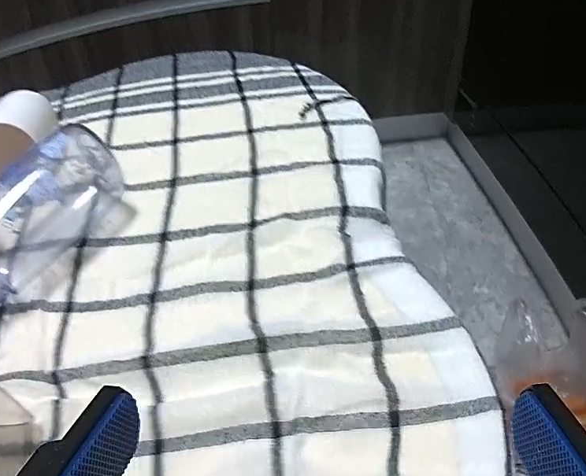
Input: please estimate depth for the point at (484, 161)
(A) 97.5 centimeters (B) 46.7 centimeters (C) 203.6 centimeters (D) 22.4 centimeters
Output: A
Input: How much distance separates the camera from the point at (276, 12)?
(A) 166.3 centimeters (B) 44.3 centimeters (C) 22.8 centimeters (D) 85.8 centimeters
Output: D
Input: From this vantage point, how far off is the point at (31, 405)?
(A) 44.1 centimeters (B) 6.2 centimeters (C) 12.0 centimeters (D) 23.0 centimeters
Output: D
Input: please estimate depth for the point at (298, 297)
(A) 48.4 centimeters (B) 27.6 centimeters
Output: B
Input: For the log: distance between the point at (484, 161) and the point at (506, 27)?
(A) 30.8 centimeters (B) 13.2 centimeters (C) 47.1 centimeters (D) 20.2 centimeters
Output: A
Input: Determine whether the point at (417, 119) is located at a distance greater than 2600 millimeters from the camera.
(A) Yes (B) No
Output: B
